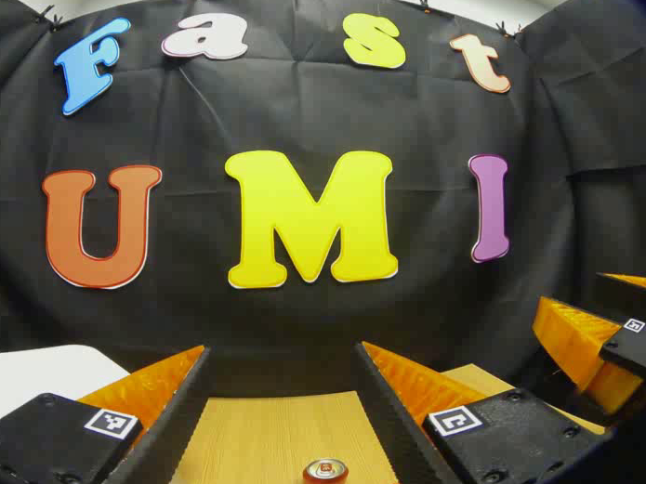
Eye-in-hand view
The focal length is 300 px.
I'd like the distance from the camera to the wooden desktop located at (253, 443). 0.463 m
How far does pixel (360, 301) lie from the point of view of this shot? 0.626 m
Not the pixel distance, the real one: how far is pixel (46, 167) from the wooden desktop located at (253, 443)? 0.890 m
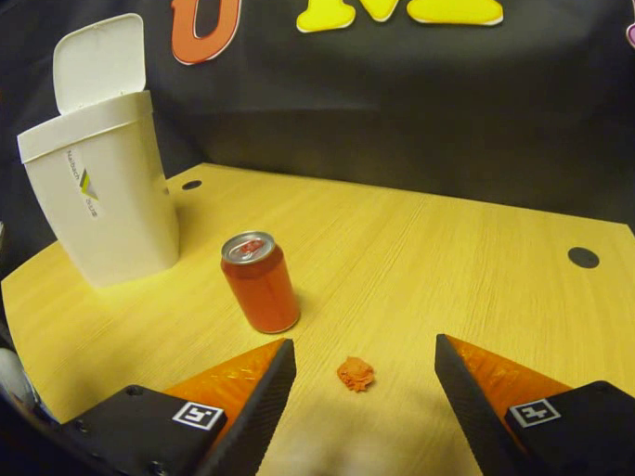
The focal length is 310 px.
I'd like the distance from the camera to the can located at (261, 282). 0.262 m
How far does pixel (559, 171) lie from the point of view of this shot? 0.358 m
Not the pixel distance, the real one: how far is the small orange crumpled paper located at (356, 374) from the table located at (477, 266)? 0.229 m
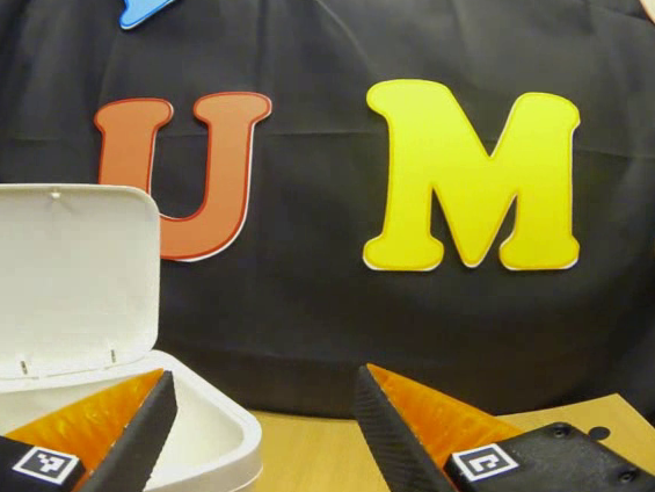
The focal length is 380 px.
I'd like the distance from the camera to the white desktop bin located at (199, 479). 0.181 m
How far does pixel (457, 412) lie from the point of view of this shot? 0.108 m
Not the pixel distance, the real one: how far is the white desktop bin located at (199, 479) from pixel (129, 201)? 0.263 m
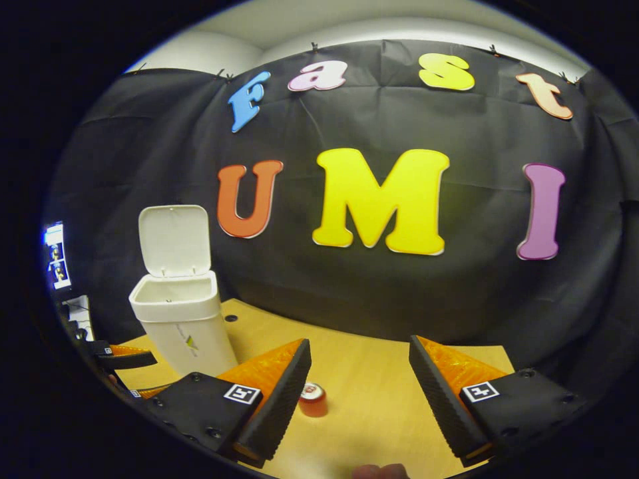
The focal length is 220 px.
I'd like the distance from the camera to the desk located at (365, 373). 0.442 m
How far does the pop can located at (314, 399) lie from the point of view of this shot? 0.277 m
Not the pixel distance, the real one: how far is pixel (531, 210) from the desk located at (365, 373)? 0.651 m
